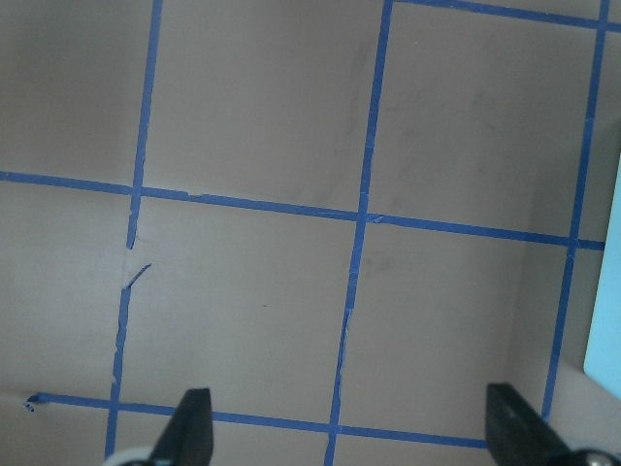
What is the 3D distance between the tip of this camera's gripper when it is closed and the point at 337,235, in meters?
0.338

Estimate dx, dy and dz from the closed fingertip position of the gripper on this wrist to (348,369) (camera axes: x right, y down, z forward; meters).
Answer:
(0.029, 0.094, 0.342)

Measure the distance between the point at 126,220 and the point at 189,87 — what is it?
0.519 ft

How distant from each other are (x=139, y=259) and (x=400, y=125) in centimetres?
31.8

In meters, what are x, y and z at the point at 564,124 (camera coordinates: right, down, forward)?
(0.275, -0.118, 0.491)

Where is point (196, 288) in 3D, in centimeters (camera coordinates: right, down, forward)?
(-12.7, 6.1, 49.4)

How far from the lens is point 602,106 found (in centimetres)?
49.1

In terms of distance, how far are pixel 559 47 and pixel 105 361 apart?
1.977 ft

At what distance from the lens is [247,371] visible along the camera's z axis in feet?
1.640

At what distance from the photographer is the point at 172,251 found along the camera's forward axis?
1.611 ft

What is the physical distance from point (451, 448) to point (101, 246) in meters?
0.450

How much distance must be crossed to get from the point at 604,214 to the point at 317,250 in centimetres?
32.1

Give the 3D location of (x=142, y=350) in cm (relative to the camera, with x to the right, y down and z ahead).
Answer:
(-18.7, 13.0, 49.7)

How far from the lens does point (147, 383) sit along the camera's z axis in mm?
499

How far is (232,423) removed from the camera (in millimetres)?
503

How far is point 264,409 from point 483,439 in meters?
0.250

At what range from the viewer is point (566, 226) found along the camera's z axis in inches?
19.62

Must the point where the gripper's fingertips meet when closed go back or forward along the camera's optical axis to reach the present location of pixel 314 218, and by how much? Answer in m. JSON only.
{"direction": "forward", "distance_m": 0.332}

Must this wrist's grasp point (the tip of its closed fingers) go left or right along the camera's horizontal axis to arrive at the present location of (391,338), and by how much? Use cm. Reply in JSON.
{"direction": "right", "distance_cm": 7.6}

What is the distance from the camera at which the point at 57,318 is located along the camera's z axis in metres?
0.493

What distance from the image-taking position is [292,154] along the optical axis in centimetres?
48.8

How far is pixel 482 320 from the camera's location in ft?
1.648
